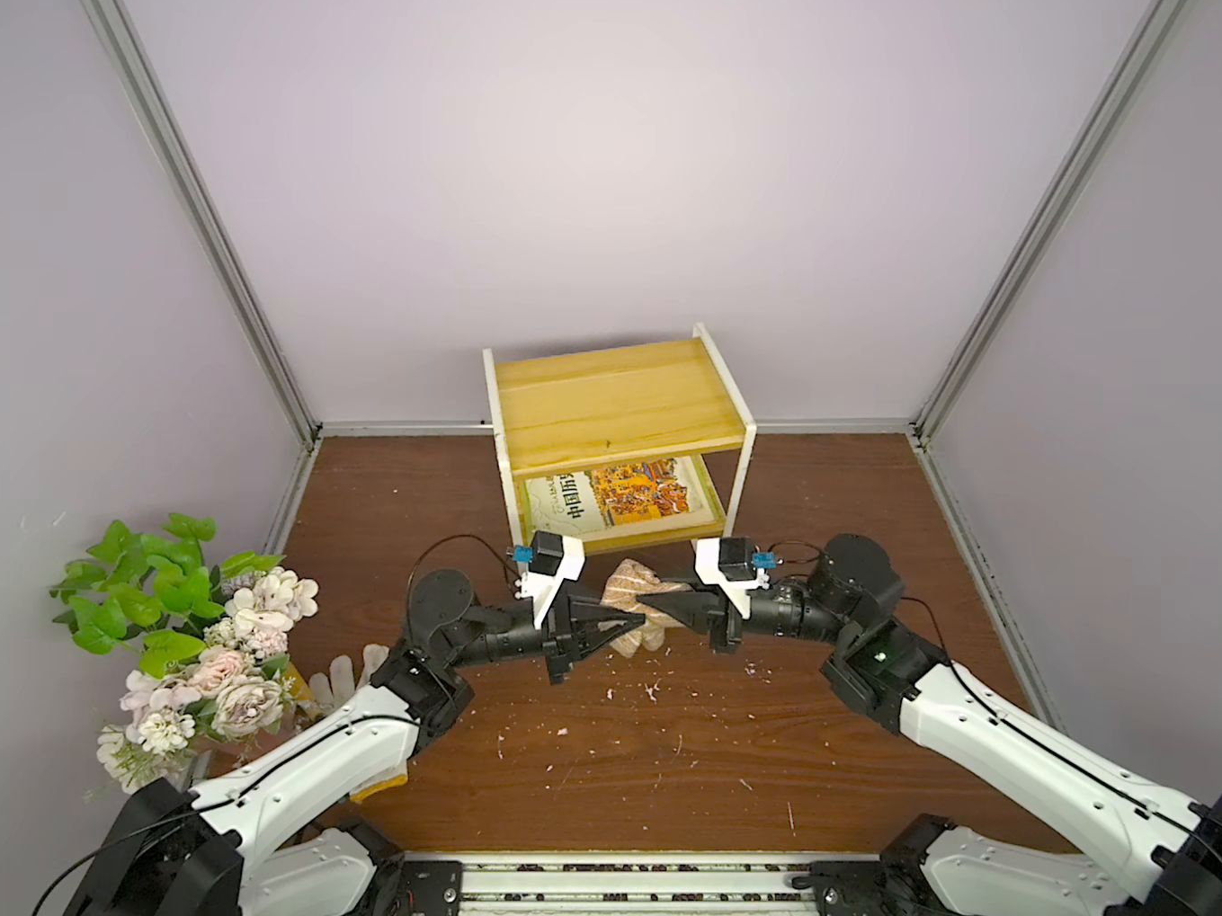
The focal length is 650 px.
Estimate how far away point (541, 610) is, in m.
0.615
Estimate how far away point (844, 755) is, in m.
0.855
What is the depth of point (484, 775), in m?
0.850
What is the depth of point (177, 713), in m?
0.596
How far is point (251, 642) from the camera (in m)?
0.661
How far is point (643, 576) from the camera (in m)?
0.629
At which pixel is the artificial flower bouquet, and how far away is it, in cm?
(212, 622), 66.1 cm
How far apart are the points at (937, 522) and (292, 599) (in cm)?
104.3
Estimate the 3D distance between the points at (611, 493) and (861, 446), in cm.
58.6
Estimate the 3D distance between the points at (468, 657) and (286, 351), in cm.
78.4
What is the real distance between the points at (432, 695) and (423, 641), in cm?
7.5
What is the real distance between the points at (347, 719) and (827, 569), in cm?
42.4
